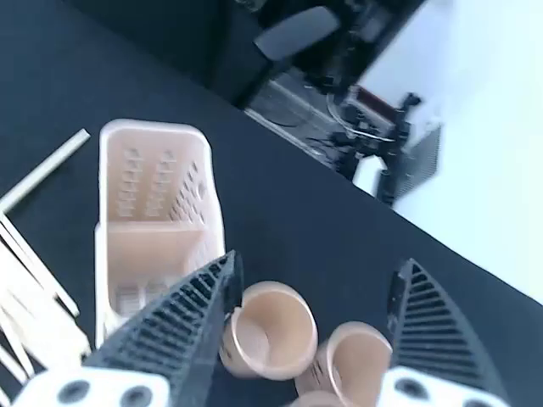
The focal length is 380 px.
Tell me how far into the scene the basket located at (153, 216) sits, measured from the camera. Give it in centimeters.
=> 39.5 centimeters
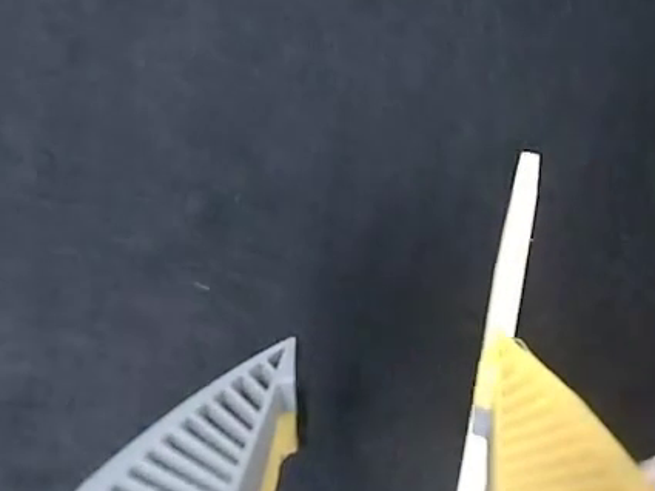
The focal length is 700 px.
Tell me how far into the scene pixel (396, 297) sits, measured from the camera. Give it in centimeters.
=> 13.6 centimeters
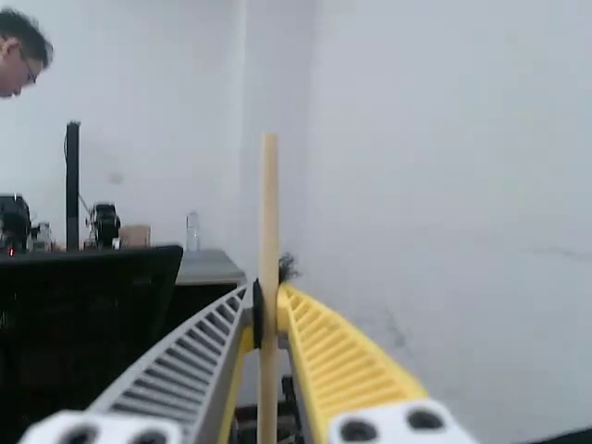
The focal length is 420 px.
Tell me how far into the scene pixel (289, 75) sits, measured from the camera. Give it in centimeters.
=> 152.4 centimeters
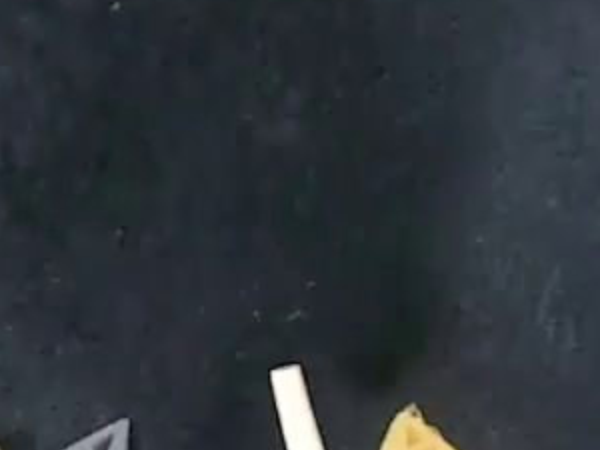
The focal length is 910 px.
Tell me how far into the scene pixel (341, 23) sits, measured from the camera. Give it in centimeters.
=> 13.4 centimeters
